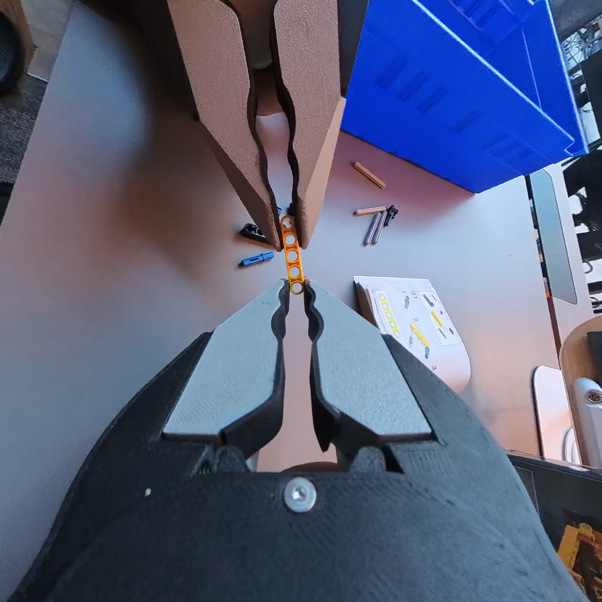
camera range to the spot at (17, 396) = 12.0 centimeters
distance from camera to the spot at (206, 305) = 16.9 centimeters
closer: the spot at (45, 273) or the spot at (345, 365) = the spot at (345, 365)
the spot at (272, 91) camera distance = 15.8 centimeters
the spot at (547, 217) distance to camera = 48.0 centimeters
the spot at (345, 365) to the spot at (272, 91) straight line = 16.0 centimeters
